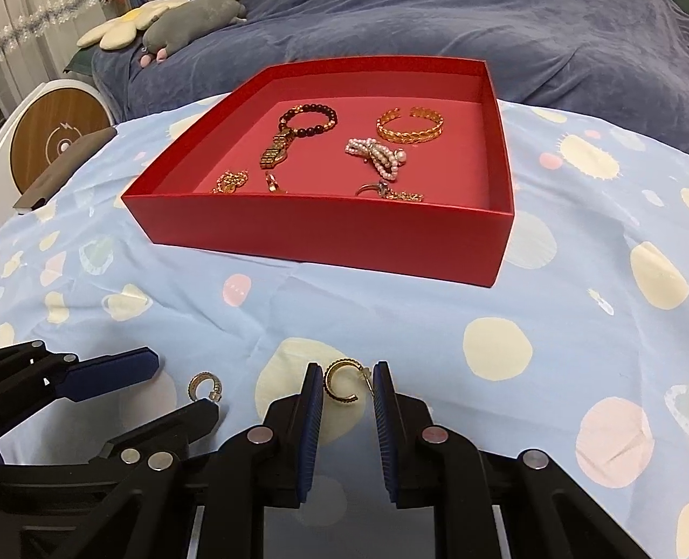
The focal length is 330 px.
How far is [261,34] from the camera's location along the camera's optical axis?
73.5cm

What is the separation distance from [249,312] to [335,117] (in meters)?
0.212

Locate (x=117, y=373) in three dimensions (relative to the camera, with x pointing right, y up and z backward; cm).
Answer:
(-11.2, -4.6, -13.1)

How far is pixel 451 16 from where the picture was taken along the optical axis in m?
0.617

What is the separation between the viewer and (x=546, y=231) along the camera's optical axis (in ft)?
0.588

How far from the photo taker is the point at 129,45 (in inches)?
32.29

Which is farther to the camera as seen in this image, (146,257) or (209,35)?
(209,35)

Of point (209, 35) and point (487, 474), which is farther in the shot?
point (209, 35)

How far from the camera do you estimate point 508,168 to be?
0.138 metres

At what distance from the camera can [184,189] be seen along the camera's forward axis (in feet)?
0.813

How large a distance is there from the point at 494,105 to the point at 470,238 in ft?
0.421

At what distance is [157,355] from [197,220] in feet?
0.269

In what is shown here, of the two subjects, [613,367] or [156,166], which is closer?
[613,367]

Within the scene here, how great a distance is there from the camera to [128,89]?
0.882 m

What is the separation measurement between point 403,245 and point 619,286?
136mm

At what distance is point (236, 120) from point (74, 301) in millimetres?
225

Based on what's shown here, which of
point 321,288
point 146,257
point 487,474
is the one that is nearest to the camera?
point 487,474

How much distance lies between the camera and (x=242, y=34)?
767 mm

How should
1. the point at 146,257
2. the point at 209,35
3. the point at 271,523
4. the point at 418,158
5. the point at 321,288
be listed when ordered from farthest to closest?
the point at 209,35 > the point at 418,158 > the point at 146,257 > the point at 321,288 > the point at 271,523

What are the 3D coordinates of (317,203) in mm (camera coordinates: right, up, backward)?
(-12, 34, -146)

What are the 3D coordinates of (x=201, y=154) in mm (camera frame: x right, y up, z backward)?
(-125, 110, -258)

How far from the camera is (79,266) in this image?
22.4cm

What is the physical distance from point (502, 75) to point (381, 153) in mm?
600
